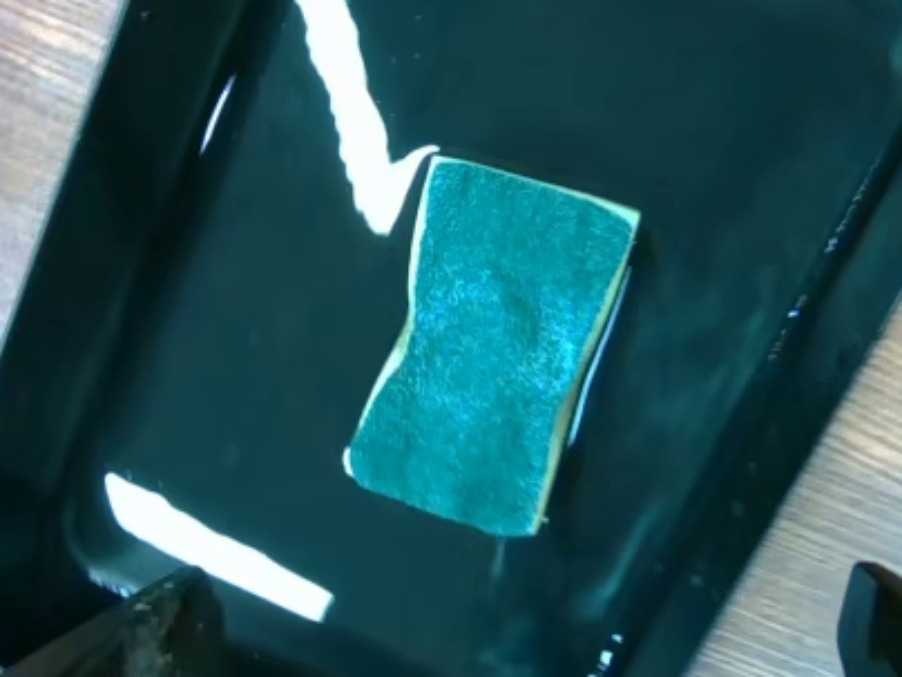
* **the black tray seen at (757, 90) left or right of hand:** Right
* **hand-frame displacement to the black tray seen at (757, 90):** 61 mm right / 49 mm up / 133 mm forward
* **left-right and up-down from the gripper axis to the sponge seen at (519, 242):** 3 mm left / 19 mm up
